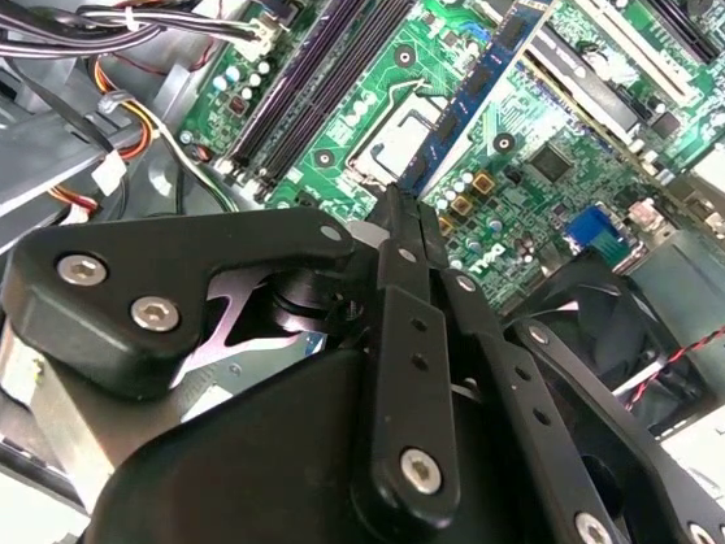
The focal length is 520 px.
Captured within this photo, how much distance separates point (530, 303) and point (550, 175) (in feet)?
0.254

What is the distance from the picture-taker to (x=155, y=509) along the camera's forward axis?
0.054 metres

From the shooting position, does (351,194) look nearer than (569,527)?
No

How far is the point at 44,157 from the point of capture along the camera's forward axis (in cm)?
22.6

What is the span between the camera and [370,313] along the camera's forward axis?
0.099 metres

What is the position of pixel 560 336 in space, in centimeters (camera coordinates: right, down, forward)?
(9.4, 3.1, 24.4)

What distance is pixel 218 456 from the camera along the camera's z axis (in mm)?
62

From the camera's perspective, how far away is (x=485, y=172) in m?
0.302

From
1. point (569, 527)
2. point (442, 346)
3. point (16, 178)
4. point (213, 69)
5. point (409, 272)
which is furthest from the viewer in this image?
point (213, 69)

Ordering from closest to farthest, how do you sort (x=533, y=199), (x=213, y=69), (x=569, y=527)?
(x=569, y=527) < (x=213, y=69) < (x=533, y=199)

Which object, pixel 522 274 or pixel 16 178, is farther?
pixel 522 274

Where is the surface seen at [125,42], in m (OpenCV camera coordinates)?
(-0.112, -0.109, 0.238)

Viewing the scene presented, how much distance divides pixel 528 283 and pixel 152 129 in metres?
0.252

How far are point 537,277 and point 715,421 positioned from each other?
6.39 inches

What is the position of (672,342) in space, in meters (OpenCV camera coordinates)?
(0.121, 0.027, 0.200)

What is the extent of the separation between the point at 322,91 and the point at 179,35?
0.093 metres

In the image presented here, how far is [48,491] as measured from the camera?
23.7 cm

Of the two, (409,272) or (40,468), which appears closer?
(409,272)

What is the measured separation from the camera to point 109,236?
0.272ft

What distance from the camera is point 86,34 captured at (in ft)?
0.756

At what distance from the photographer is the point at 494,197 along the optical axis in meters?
0.312

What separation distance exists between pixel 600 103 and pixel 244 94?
0.182 meters

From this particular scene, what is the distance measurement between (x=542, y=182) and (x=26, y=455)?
11.94 inches
